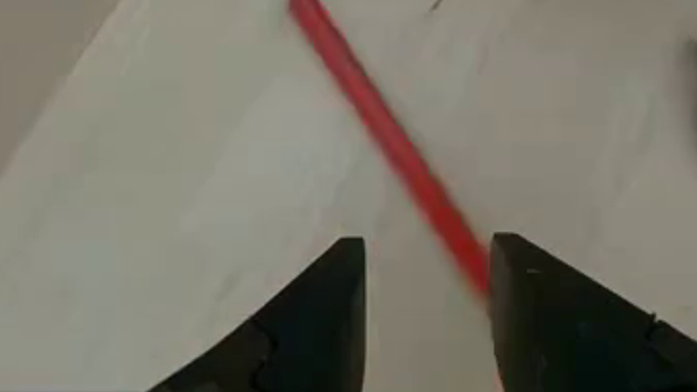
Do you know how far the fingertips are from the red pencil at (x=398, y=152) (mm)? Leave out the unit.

68

